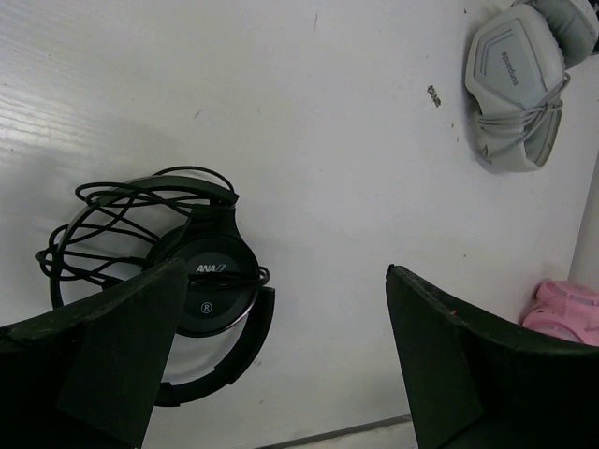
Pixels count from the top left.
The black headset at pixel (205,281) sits 21.6 centimeters from the camera.
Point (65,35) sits 20.9 centimeters from the camera.
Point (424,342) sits 10.2 centimeters from the camera.
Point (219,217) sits 22.1 centimeters from the camera.
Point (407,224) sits 41.6 centimeters from the camera.
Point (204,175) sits 27.1 centimeters from the camera.
